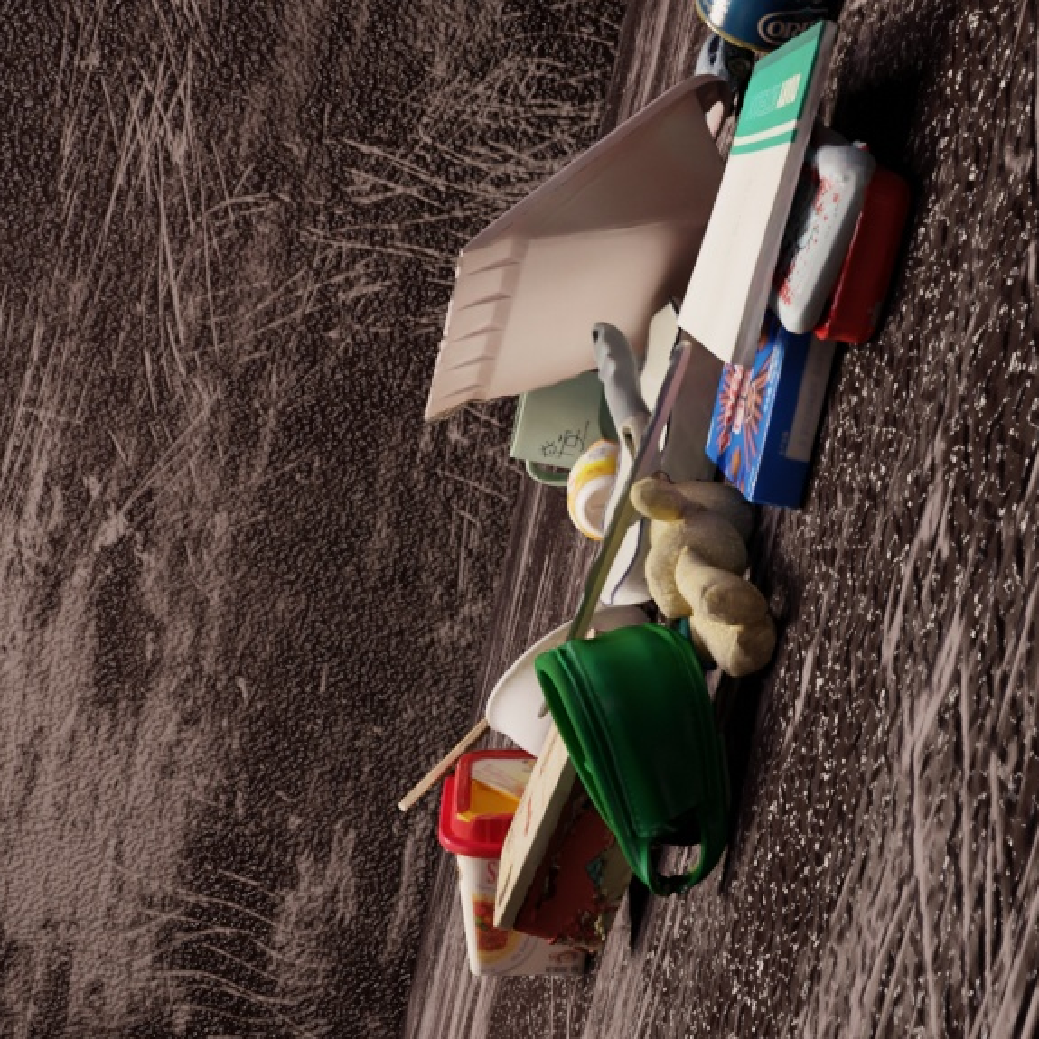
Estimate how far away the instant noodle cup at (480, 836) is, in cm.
110.6
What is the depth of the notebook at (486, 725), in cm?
119.4
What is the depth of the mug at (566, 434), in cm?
138.8
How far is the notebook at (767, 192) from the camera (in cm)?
79.6
